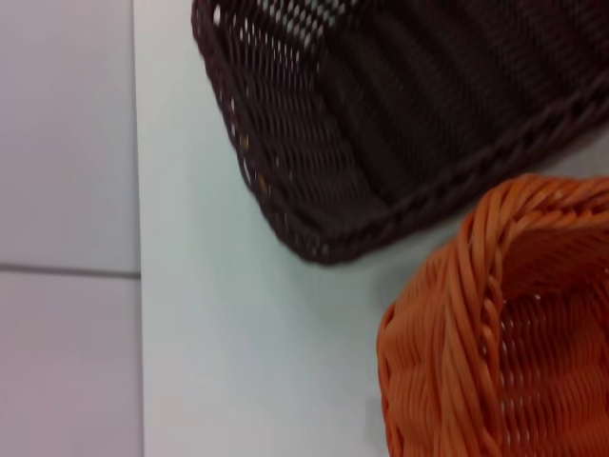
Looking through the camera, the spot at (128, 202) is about 50.0 centimetres away.
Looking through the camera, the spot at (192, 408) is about 44.4 centimetres away.
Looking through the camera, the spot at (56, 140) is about 45.1 centimetres away.
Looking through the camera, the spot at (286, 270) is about 41.0 centimetres away.
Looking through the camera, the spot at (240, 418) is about 41.6 centimetres away.
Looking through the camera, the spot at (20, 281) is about 40.8 centimetres away.
